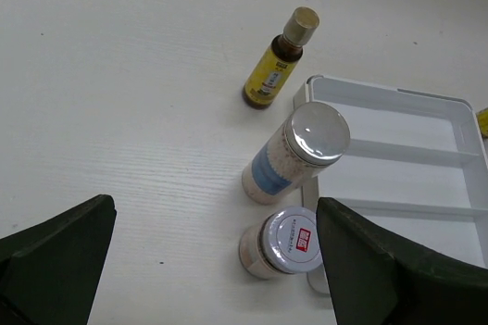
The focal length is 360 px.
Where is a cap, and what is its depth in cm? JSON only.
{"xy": [300, 28], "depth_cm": 35.4}
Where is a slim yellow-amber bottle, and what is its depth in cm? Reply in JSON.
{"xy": [273, 69], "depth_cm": 41.1}
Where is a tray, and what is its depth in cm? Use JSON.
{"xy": [411, 173], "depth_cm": 50.6}
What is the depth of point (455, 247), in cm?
48.3
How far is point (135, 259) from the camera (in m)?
0.38
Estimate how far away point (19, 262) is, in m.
0.09
